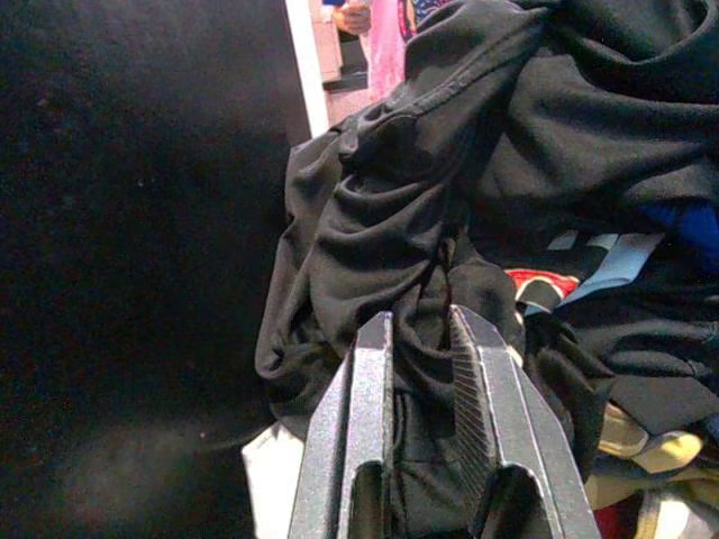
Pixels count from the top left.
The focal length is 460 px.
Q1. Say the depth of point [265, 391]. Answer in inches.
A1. 10.6

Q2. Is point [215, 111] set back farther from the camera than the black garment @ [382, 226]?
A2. Yes

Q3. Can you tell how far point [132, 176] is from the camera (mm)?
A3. 187

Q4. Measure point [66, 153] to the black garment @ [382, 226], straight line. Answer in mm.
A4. 126

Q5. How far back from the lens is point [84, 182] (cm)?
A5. 16.3

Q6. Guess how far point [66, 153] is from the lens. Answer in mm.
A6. 157

